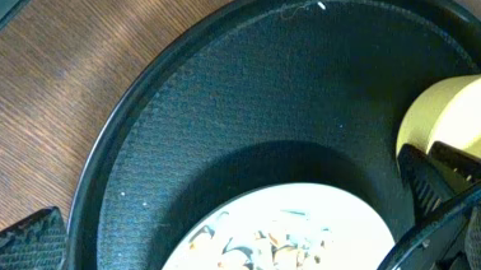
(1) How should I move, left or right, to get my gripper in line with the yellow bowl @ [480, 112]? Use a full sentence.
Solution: Relative to the end effector, the yellow bowl falls on the right.
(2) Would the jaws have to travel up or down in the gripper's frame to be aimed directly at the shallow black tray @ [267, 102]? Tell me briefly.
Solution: It's down.
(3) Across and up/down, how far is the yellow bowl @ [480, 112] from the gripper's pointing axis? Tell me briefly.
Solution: It's 5.9 inches to the right and 3.0 inches down.
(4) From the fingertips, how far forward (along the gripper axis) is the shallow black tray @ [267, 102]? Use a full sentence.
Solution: Along where the gripper points, the separation between its tips and the shallow black tray @ [267, 102] is 6.7 inches.
